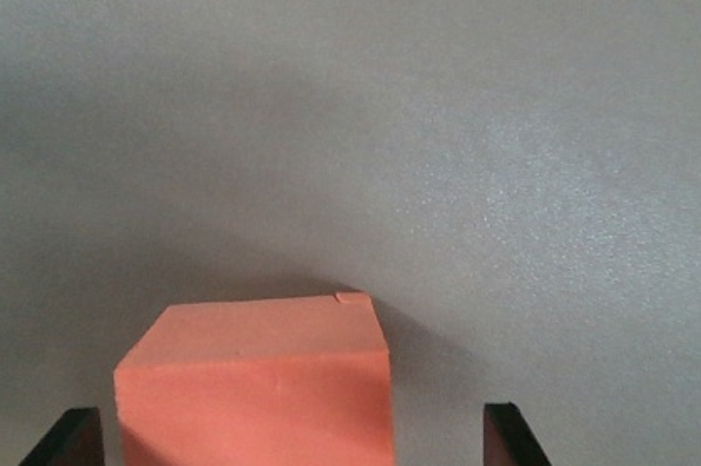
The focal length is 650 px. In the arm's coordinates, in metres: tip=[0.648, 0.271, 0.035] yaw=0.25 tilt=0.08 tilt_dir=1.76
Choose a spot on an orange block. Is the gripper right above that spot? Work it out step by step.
Orange block: at (260, 435)
Spot straight below the gripper: (294, 413)
Offset right in the image ≈ -0.007 m
Offset up in the image ≈ 0.002 m
Image right, in the arm's axes = (cos(yaw), sin(yaw)) = (cos(0.25), sin(0.25)) = (0.969, 0.247)
Image up, in the arm's axes = (-sin(yaw), cos(yaw)) = (-0.247, 0.969)
Move = offset right × image right + offset up × image up = -0.007 × (0.969, 0.247) + 0.002 × (-0.247, 0.969) = (-0.007, 0.000) m
New position = tip + move = (0.648, 0.271) + (-0.007, 0.000) = (0.641, 0.271) m
Distance to move = √((-0.007)² + 0.000²) = 0.007 m
Lined up (within 0.02 m)? 0.007 < 0.02, so yes
